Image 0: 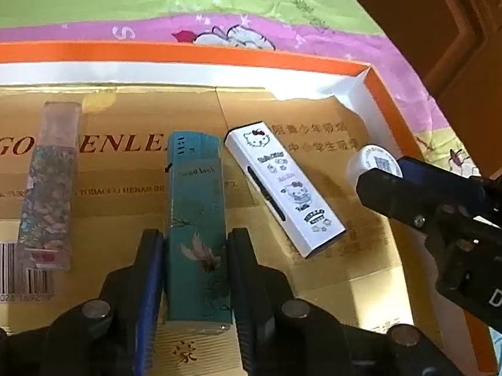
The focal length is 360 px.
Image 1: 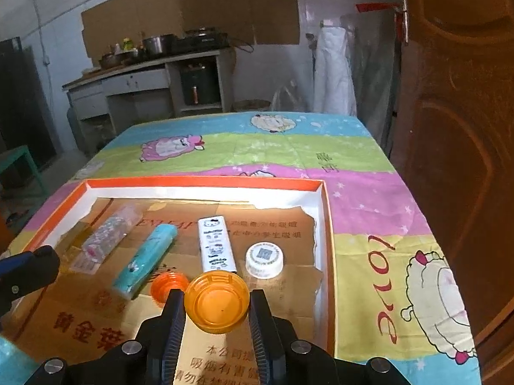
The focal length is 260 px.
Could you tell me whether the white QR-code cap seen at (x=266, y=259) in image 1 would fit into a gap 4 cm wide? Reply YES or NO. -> YES
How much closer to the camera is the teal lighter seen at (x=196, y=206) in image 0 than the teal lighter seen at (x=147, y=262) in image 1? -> 9 cm
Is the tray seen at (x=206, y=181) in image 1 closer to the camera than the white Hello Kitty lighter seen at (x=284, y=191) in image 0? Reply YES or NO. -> NO
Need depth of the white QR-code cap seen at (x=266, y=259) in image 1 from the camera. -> 20 cm
